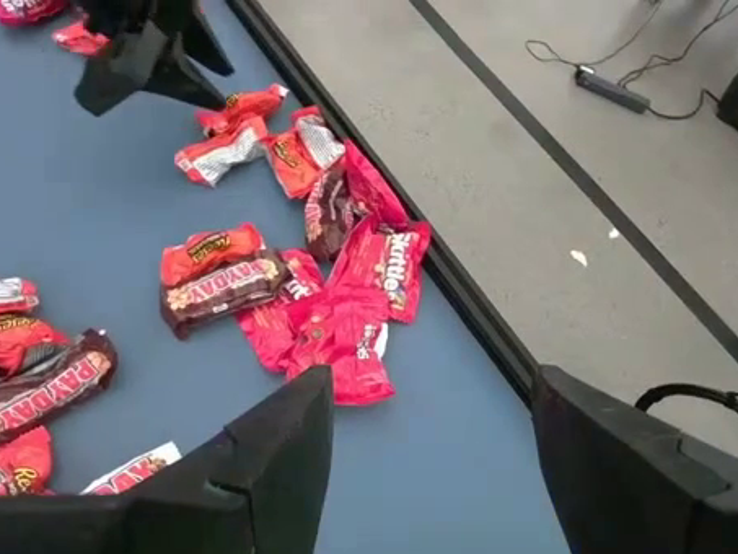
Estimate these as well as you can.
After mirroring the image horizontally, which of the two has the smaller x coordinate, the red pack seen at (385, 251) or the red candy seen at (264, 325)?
the red pack
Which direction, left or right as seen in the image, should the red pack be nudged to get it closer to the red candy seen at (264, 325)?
left
